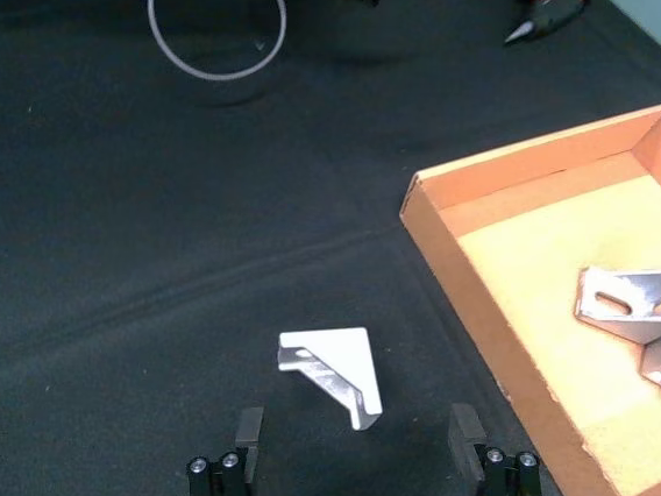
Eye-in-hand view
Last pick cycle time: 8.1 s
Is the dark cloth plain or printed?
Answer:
plain, no print
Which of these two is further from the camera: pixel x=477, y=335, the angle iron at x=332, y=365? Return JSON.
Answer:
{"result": "pixel x=477, y=335"}
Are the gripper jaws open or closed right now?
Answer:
open
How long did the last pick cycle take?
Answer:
The last pick cycle took 8.1 s.
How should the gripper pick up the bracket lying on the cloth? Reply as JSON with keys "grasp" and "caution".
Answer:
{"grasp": "close the jaws on opposite sides of the bracket", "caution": "smooth shiny faces may slip, so grip firmly before lifting"}
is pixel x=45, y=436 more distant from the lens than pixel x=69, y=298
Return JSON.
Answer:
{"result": false}
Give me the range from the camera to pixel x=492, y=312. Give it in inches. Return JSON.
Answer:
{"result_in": 8.8}
